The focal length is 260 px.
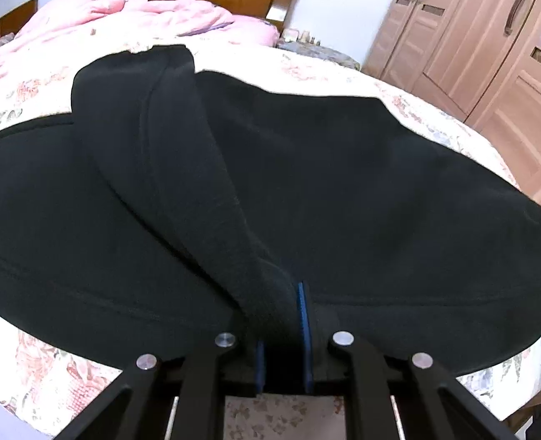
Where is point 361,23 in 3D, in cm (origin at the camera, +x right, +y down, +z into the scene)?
(59.5, -136.1, 129.8)

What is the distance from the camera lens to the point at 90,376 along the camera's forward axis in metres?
0.091

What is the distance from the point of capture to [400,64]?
3.363 feet

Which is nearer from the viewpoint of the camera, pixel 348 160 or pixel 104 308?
pixel 104 308

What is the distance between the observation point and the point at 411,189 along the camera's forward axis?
198mm

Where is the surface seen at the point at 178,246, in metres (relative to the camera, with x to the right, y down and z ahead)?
(-0.050, 0.014, 0.133)

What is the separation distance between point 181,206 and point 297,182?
7.8cm

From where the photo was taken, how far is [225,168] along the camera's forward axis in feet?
0.543

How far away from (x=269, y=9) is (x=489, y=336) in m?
1.766

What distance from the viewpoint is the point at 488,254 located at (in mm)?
177

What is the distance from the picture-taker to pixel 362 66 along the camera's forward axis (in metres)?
1.519

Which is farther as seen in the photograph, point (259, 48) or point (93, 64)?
point (259, 48)

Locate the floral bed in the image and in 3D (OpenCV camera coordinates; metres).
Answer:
(433, 112), at (0.340, -0.232, 0.431)

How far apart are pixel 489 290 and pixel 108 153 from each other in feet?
1.068

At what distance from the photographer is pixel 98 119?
0.176 m

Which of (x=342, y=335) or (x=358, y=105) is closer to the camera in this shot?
(x=342, y=335)

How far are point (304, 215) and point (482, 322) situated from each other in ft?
0.538

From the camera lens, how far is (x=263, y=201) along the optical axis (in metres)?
0.162
